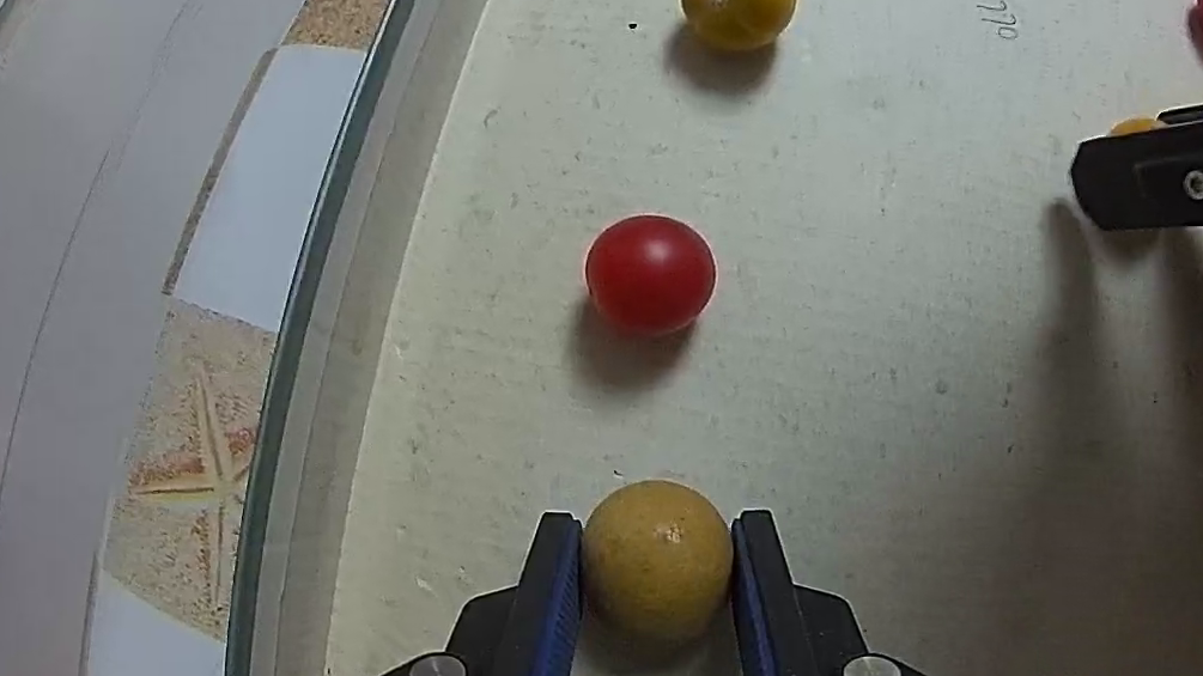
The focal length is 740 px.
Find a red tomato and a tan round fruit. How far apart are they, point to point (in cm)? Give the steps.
Red tomato: pixel (648, 269), depth ~ 11.9 cm
Tan round fruit: pixel (654, 540), depth ~ 10.4 cm
Difference across the image ~ 4.0 cm
Depth difference = 11.9 - 10.4 = 1.5 cm
Total distance = sqrt(difference across the image**2 + depth difference**2) = sqrt(4.0**2 + 1.5**2) = 4.3 cm
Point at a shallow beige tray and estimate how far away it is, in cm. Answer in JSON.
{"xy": [1007, 426], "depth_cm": 13.2}
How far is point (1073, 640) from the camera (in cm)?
12.4
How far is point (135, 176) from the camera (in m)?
0.768
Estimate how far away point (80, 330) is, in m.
0.729
